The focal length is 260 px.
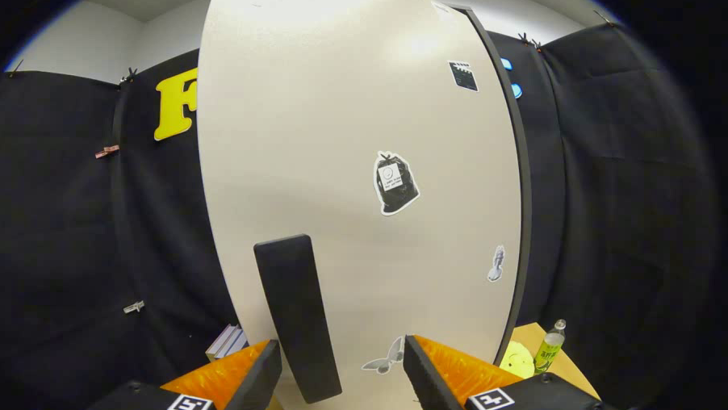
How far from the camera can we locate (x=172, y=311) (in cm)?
69.0

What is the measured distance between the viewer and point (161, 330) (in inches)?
25.87

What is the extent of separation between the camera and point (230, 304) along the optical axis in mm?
739

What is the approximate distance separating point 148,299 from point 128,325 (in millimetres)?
153

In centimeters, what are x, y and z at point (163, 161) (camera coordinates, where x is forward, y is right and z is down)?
(69.5, -66.5, -19.1)

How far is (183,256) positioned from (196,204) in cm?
20.6

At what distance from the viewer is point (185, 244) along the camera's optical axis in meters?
0.715

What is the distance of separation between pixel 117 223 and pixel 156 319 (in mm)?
432

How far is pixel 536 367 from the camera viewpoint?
47.1 centimetres

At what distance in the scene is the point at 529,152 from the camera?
88.4cm

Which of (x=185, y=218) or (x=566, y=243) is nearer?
(x=185, y=218)

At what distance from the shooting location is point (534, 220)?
3.024 feet

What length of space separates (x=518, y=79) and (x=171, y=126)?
4.359 ft

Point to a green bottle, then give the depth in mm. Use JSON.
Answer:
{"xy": [550, 348], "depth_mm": 453}

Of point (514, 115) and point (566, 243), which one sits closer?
point (514, 115)

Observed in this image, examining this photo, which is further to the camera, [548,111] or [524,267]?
[548,111]

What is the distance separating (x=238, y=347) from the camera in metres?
0.431

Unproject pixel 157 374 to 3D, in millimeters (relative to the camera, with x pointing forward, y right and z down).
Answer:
(574, -804, 746)

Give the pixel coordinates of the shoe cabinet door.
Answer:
(366, 197)
